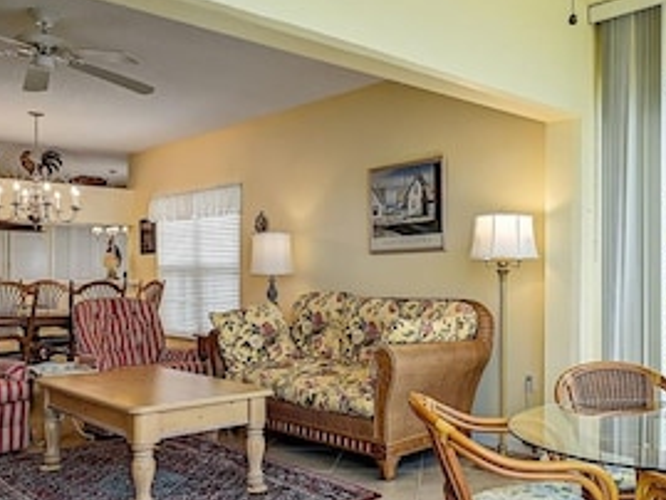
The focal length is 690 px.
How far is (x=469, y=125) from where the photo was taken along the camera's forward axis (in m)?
4.83

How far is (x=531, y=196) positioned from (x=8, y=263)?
24.3ft

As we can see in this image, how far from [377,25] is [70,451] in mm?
3442

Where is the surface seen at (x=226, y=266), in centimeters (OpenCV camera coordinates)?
(-106, 19, 784)

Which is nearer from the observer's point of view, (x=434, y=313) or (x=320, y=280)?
(x=434, y=313)

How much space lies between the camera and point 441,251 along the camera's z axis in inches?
198

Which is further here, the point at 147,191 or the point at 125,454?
the point at 147,191

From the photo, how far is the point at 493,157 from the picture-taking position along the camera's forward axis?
15.2ft

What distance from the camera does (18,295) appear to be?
7426 mm

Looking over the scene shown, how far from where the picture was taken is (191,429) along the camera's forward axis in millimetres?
3606

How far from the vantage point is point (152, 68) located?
5.73 m

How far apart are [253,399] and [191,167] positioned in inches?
203

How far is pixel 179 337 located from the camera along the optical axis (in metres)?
8.36

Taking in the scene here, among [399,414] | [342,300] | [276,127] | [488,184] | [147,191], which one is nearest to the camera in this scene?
[399,414]

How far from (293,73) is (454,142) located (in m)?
1.43

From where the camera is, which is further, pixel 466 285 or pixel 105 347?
pixel 105 347

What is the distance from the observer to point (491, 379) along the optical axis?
15.0 feet

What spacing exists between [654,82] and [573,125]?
53 cm

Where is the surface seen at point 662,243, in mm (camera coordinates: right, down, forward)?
(1839, -37, 3550)

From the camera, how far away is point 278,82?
19.3ft

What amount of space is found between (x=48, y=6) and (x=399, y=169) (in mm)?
2444

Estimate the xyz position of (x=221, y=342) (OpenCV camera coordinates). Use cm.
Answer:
(-74, 67, 520)

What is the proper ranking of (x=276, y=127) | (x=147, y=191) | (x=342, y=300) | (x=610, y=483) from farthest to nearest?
1. (x=147, y=191)
2. (x=276, y=127)
3. (x=342, y=300)
4. (x=610, y=483)
